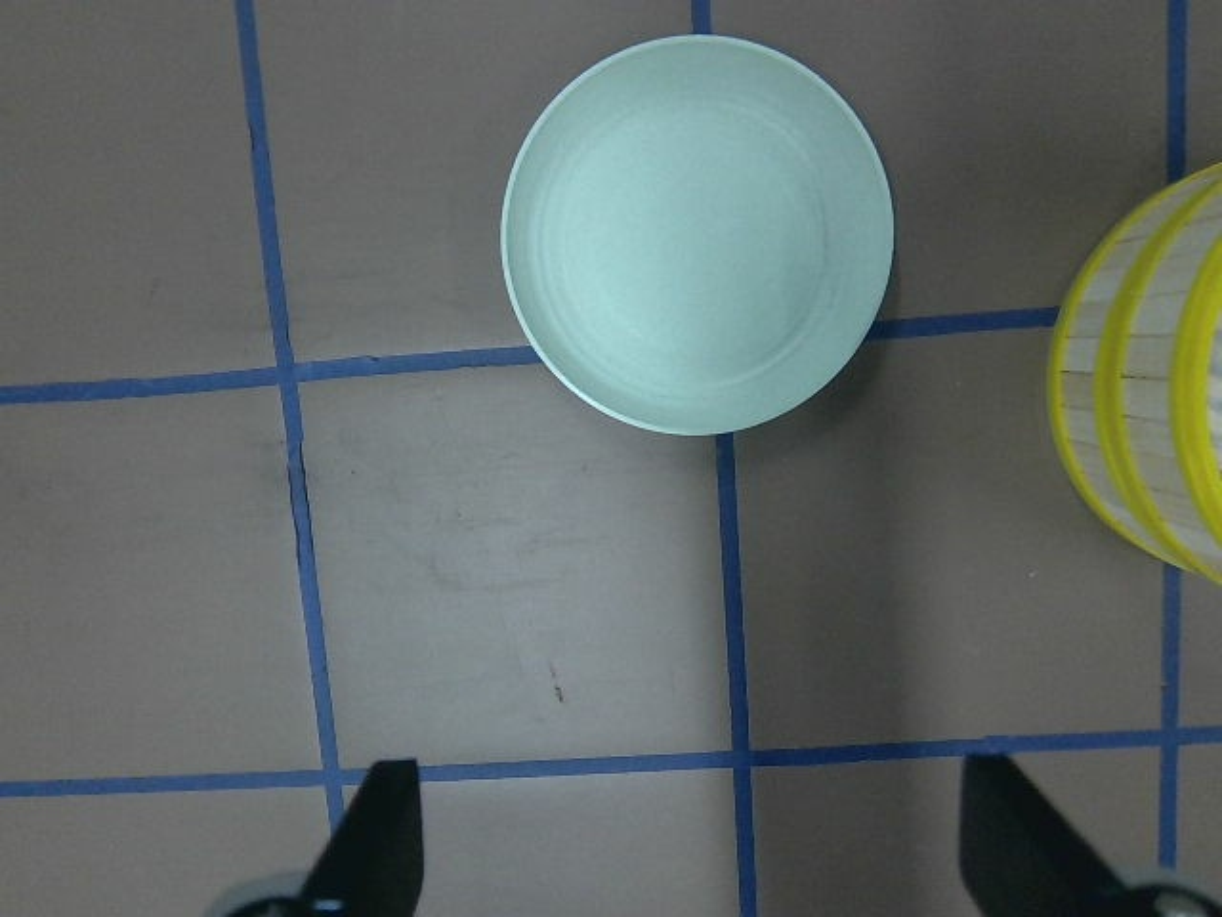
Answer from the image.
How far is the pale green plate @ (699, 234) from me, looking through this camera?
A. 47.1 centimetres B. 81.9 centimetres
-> A.
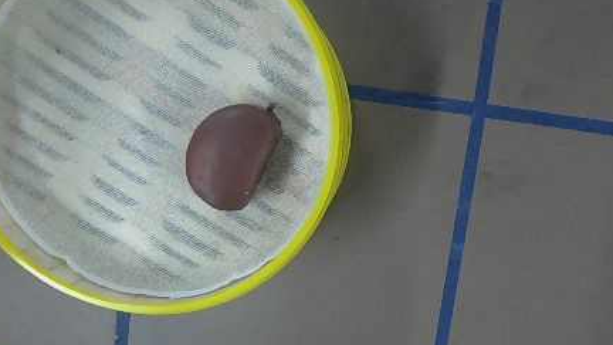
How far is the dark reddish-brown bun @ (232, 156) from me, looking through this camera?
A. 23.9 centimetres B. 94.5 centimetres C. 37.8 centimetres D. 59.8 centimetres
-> C.
